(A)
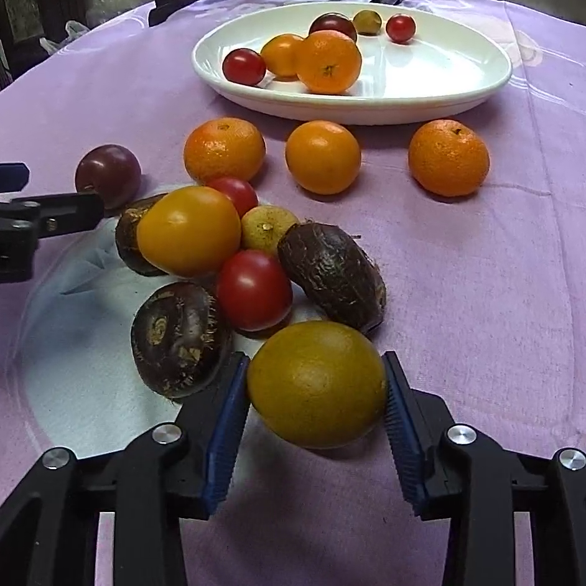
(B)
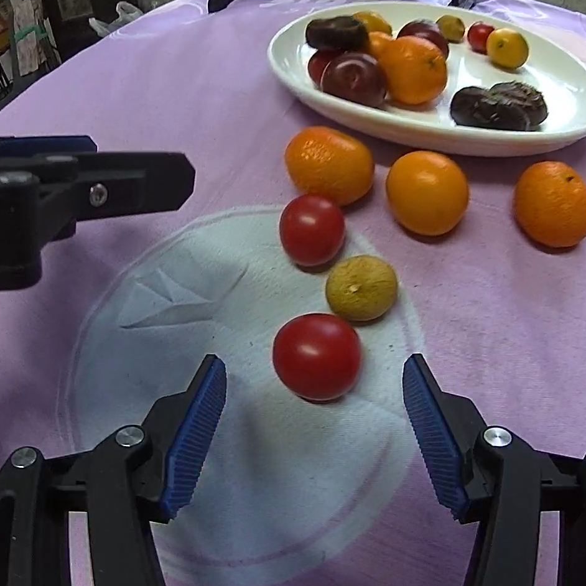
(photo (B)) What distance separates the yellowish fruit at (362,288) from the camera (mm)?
137 mm
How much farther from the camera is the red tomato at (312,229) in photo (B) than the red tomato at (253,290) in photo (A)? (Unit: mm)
22 mm
